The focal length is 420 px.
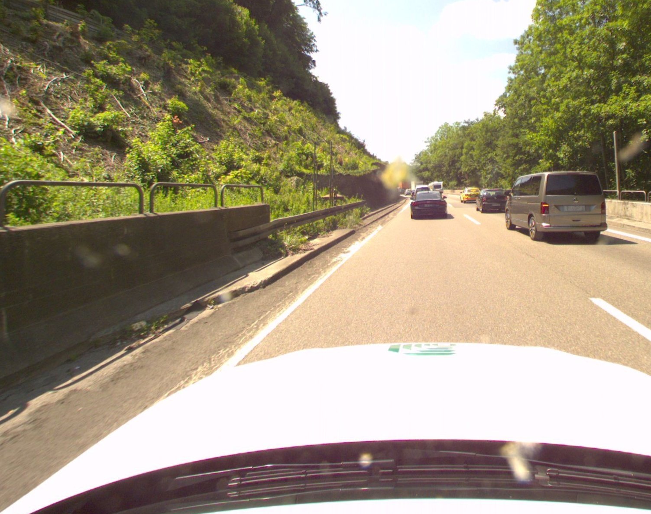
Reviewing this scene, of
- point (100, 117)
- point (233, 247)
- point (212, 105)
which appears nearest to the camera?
point (233, 247)

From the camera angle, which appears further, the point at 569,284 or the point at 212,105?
the point at 212,105

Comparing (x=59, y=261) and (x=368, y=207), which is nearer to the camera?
(x=59, y=261)

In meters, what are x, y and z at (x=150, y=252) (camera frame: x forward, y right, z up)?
(5.85, -2.07, 0.10)

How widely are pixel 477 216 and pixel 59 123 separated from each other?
1751cm

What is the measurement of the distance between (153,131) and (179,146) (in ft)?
8.14

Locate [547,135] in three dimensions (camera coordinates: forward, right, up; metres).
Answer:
(29.38, 17.41, 9.24)

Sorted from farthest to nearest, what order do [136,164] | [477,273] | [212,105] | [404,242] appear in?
[212,105] > [136,164] > [404,242] > [477,273]

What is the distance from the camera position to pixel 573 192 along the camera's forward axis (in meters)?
9.53

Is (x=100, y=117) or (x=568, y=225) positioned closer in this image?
(x=568, y=225)

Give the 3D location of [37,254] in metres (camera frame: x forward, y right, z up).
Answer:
(4.39, -2.45, 0.08)

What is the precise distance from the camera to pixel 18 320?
4287 millimetres

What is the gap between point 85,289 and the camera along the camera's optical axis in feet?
16.1

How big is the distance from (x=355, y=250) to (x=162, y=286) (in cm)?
577

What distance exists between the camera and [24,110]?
15.9 m

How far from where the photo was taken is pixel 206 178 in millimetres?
18327

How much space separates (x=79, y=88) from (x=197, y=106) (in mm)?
7045

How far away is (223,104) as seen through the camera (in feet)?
92.3

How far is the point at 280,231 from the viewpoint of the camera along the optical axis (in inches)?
414

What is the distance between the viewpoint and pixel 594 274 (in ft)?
21.9

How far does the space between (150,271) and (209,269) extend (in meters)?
1.37

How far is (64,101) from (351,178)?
44.3ft

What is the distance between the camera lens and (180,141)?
1891cm
